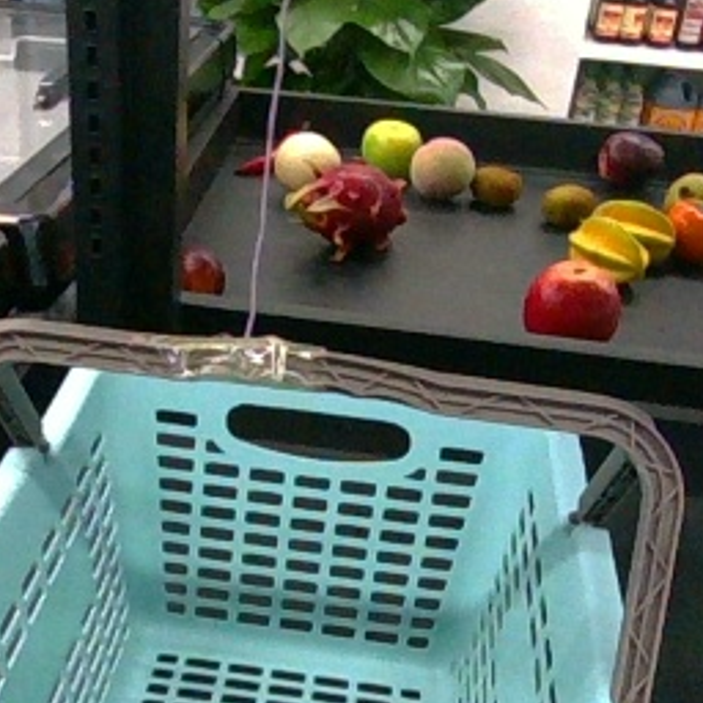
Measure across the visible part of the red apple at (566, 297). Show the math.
True size ≈ 9.7 cm
Opposite edges: (527, 293), (623, 304)
Apparent size = √((623 - 527)² + (304 - 293)²) = 97 px
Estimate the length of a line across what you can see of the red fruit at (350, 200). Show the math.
True size ≈ 11.0 cm
Opposite edges: (328, 174), (388, 245)
Apparent size = √((388 - 328)² + (245 - 174)²) = 93 px
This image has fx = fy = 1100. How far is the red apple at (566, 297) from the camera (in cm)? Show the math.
Depth = focal length · true size / apparent size = 1100 · 9.7 / 97 = 110.0 cm
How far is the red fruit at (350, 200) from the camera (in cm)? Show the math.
Depth = focal length · true size / apparent size = 1100 · 11.0 / 93 = 130.1 cm
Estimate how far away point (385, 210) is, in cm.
127.8
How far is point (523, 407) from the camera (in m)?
0.41
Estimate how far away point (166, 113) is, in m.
0.87
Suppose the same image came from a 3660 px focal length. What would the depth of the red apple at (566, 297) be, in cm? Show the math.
Depth = focal length · true size / apparent size = 3660 · 9.7 / 97 = 366.0 cm
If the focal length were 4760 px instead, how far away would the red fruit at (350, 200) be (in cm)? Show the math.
Depth = focal length · true size / apparent size = 4760 · 11.0 / 93 = 563.0 cm
